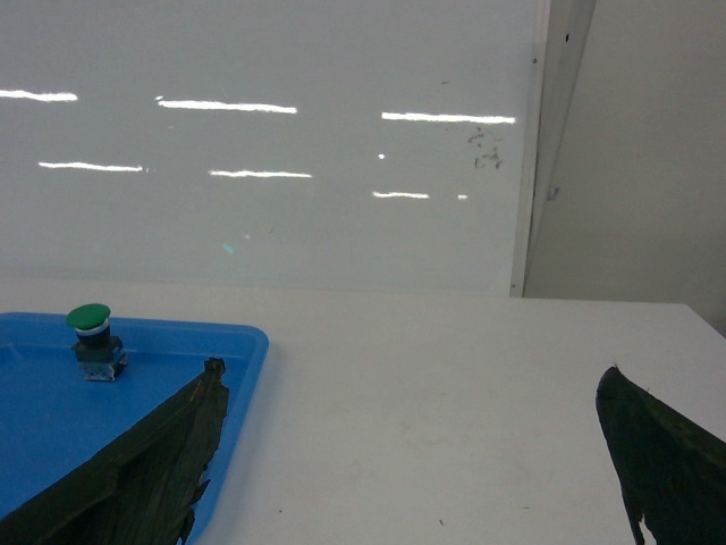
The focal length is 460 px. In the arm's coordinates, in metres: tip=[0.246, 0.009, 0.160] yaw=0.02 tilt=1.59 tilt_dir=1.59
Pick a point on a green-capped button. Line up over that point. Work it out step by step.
Green-capped button: pixel (86, 317)
Going straight down, the gripper lands: below the picture
Offset right in the picture ~ -0.278 m
Offset up in the picture ~ 0.287 m
Picture right, in the arm's axes = (cos(yaw), sin(yaw)) = (cos(0.02), sin(0.02)) = (1.000, 0.020)
Picture up, in the arm's axes = (-sin(yaw), cos(yaw)) = (-0.020, 1.000)
Move = offset right * picture right + offset up * picture up = -0.278 * (1.000, 0.020) + 0.287 * (-0.020, 1.000) = (-0.284, 0.281) m
Target = tip + move = (0.246, 0.009) + (-0.284, 0.281) = (-0.038, 0.290) m
Length of the move = sqrt((-0.284)**2 + 0.281**2) = 0.400 m
Lined up to begin with (within 0.02 m)? 0.400 >= 0.02, so no
